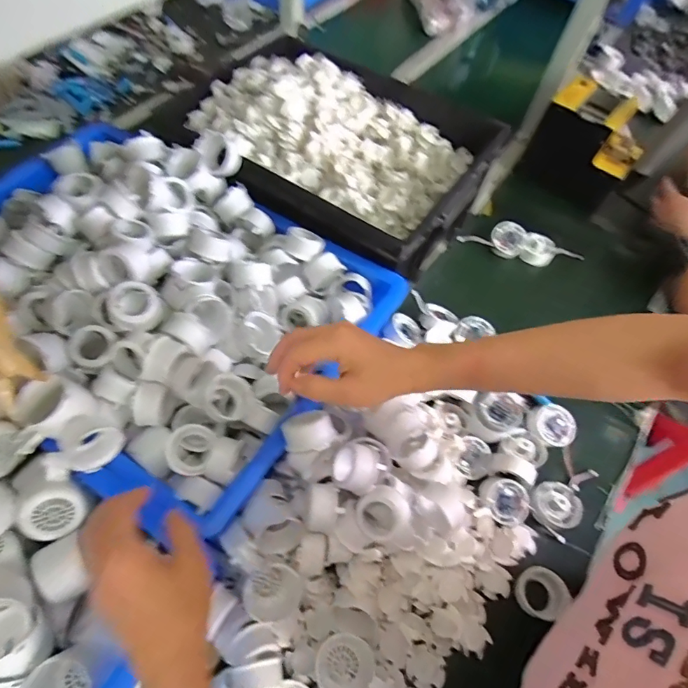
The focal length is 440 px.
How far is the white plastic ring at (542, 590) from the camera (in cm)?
51.4
